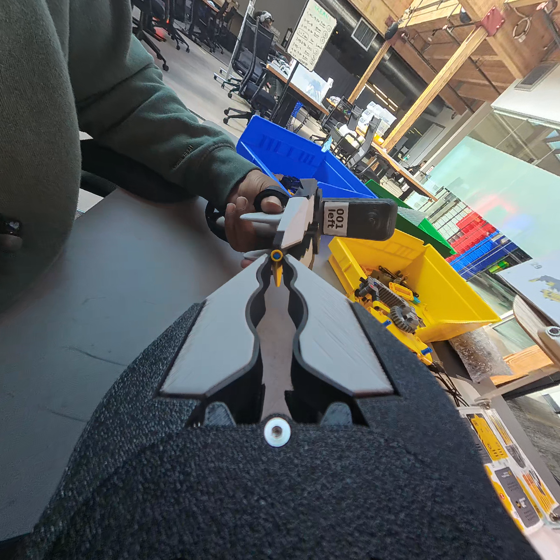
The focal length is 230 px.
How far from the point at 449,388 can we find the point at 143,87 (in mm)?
572

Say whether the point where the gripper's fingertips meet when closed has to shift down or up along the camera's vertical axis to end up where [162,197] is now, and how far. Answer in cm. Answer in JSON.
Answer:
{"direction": "up", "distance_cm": 9.5}

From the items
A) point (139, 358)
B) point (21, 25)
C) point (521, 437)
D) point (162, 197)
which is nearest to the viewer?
point (139, 358)

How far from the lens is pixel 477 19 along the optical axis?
3.645 m

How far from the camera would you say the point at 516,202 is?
3769 millimetres

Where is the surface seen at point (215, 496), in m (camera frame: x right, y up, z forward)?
(-0.012, -0.039, 0.043)

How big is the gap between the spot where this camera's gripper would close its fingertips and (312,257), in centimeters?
11.2

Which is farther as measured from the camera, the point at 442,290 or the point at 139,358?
the point at 442,290

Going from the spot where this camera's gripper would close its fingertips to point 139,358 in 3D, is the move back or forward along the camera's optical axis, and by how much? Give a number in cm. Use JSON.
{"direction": "back", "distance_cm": 8.0}

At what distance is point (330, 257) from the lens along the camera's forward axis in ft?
1.475

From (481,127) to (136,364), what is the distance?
7052 millimetres

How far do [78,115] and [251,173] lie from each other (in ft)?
0.639

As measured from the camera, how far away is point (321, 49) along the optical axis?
5.763ft

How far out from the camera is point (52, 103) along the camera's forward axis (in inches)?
5.83

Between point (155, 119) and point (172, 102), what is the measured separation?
3.4 centimetres

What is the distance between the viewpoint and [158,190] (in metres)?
0.303

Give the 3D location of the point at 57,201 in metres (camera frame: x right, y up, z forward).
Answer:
(-0.163, 0.058, 0.172)

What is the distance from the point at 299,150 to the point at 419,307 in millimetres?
479

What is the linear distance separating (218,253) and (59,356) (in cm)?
18.5

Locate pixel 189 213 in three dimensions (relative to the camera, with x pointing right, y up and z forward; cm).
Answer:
(-12.7, 9.3, 32.8)

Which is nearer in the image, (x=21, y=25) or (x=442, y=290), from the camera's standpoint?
(x=21, y=25)

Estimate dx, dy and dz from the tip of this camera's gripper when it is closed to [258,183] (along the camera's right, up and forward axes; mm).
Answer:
(-23, 89, 101)

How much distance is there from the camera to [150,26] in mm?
3098

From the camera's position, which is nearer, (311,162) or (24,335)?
(24,335)

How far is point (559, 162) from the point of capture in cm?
363.2

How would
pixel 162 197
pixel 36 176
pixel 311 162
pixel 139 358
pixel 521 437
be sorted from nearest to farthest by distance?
1. pixel 139 358
2. pixel 36 176
3. pixel 162 197
4. pixel 521 437
5. pixel 311 162

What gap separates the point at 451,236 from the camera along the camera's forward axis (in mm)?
4741
